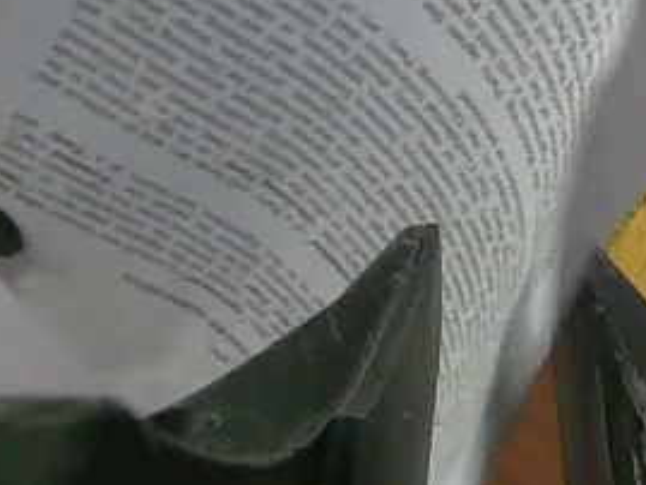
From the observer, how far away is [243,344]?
0.264 m

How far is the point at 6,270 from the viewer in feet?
0.880

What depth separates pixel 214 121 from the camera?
0.756 ft

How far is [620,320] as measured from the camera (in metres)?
0.098

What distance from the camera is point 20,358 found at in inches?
32.22

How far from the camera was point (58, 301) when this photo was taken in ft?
0.888

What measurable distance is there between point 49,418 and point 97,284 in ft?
0.760

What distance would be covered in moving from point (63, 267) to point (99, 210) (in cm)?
2.3

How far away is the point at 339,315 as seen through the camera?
0.105 m

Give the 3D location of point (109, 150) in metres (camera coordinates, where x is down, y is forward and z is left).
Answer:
(-0.023, 0.239, 0.050)

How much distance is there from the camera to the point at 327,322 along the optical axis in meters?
0.104

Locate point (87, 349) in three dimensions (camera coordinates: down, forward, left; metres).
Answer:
(0.028, 0.278, 0.062)

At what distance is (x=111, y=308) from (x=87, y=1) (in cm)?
8.6

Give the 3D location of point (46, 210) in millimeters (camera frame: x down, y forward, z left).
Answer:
(-9, 253, 68)

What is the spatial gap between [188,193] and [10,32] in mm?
55

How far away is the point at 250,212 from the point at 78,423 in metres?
0.205

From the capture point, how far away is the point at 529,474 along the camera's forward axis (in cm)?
74.4
